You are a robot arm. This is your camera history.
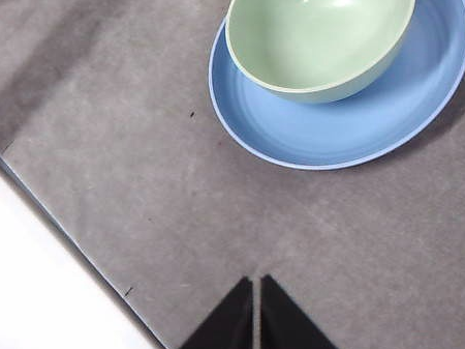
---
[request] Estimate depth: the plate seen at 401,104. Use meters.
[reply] 0.334 m
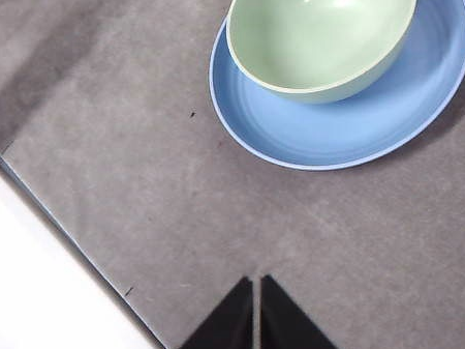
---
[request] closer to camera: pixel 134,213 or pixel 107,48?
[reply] pixel 134,213
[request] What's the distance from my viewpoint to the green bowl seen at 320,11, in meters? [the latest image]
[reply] 0.386 m
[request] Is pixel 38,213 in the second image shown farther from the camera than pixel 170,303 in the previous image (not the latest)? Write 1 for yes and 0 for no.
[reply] 1
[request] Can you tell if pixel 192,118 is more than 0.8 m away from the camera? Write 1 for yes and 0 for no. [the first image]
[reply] 0
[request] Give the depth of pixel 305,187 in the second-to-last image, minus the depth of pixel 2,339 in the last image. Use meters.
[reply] -0.058 m
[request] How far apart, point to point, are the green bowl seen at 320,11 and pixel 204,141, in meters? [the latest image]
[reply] 0.145 m
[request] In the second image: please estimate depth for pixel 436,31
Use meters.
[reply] 0.339 m
